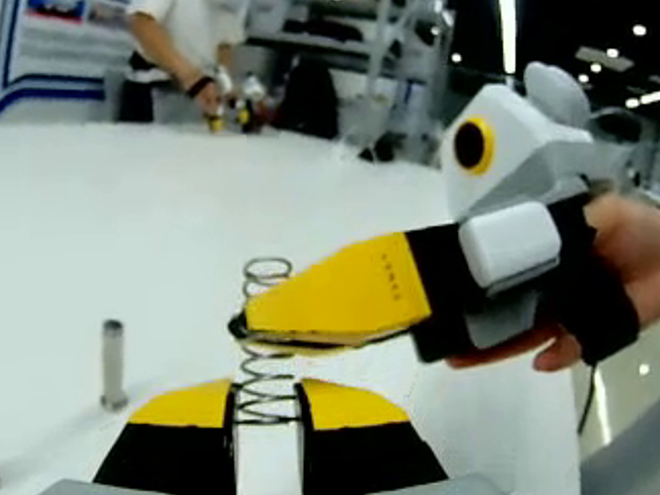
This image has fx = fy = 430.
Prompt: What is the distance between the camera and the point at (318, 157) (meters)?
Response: 1.300 m.

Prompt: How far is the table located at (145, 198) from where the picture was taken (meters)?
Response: 0.576 m.

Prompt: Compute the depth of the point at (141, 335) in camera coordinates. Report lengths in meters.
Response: 0.291 m.

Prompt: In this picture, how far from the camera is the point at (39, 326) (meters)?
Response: 0.255 m.

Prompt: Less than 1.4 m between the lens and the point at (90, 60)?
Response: No.

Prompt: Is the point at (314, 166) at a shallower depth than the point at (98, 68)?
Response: Yes.

